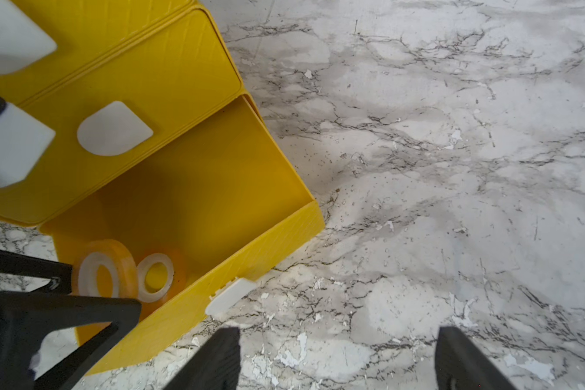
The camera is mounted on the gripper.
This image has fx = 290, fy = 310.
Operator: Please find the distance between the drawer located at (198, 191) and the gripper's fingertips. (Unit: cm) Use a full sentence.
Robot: The gap from the gripper tips to the drawer located at (198, 191) is around 24.2 cm.
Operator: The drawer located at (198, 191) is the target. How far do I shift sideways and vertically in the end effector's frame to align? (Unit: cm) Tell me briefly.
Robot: You'd move 13.4 cm to the left and 5.3 cm down.
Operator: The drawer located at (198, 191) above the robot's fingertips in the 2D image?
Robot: Yes.
